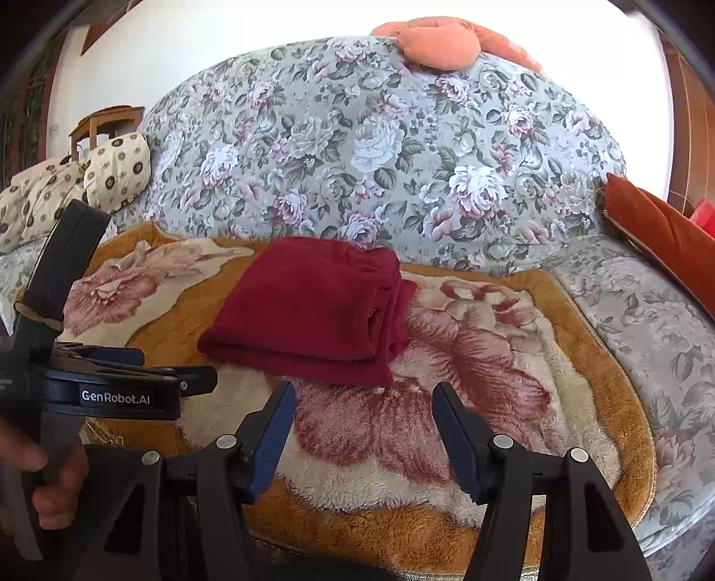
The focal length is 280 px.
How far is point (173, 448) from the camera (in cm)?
16.4
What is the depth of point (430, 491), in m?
0.16
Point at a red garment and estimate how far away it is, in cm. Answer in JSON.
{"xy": [316, 309], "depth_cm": 23.7}
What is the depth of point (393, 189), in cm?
49.4
